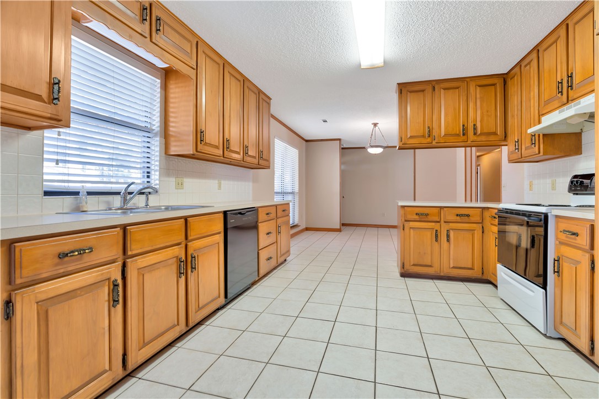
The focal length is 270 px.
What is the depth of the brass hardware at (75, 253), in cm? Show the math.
Endpoints: (57, 256), (93, 248)
Real span ≈ 15.4 cm
Span in pixels = sqrt((93 - 57)^2 + (256 - 248)^2) = 37 px
Distance from the camera = focal length * real span / span in pixels = 270 * 15.4 / 37 = 112.4 cm
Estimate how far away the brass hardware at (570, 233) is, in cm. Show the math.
Endpoints: (560, 230), (578, 235)
Real span ≈ 11.3 cm
Span in pixels = sqrt((578 - 560)^2 + (235 - 230)^2) = 19 px
Distance from the camera = focal length * real span / span in pixels = 270 * 11.3 / 19 = 160.6 cm
